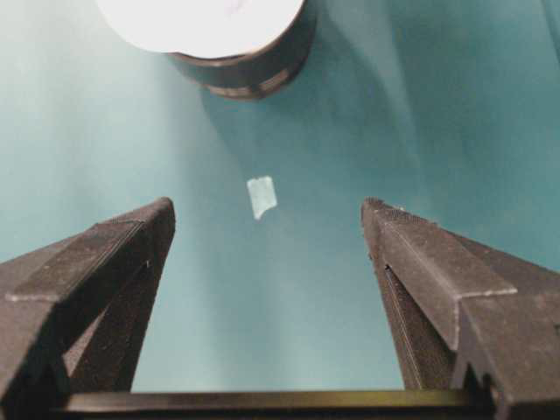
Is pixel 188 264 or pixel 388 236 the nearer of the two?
pixel 388 236

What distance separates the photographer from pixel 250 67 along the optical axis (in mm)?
235

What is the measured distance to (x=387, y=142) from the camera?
280 millimetres

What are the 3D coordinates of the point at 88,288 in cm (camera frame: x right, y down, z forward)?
(-3.1, 1.2, 9.5)

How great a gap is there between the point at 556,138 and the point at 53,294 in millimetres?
260

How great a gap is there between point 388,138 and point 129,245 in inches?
7.53

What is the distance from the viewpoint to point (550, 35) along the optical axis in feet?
0.913

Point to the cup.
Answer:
[200,22]

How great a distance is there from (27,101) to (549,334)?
27.5cm

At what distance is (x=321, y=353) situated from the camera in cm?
27.9

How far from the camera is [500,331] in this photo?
0.079 metres

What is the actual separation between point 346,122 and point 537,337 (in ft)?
0.699

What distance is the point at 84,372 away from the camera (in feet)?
0.350

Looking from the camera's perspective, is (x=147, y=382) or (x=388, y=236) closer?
(x=388, y=236)

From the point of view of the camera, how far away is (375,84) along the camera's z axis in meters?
0.281

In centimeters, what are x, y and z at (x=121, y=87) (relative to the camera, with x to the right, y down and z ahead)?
(-7.8, -6.5, 28.5)

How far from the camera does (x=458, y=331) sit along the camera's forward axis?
87 mm
